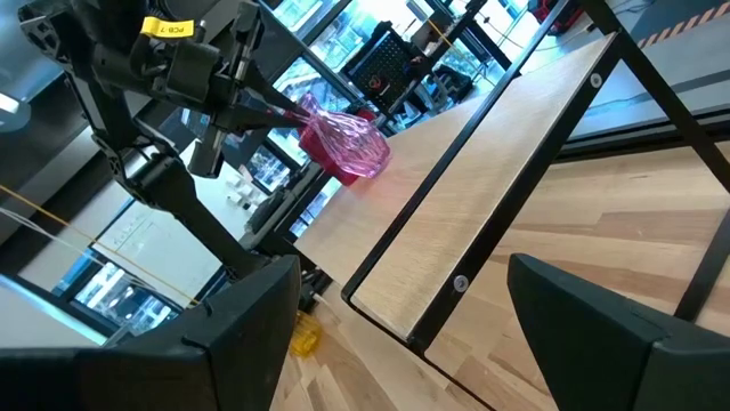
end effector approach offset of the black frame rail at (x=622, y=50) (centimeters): 13.7
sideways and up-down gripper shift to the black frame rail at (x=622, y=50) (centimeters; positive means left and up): (-13.5, +6.5)
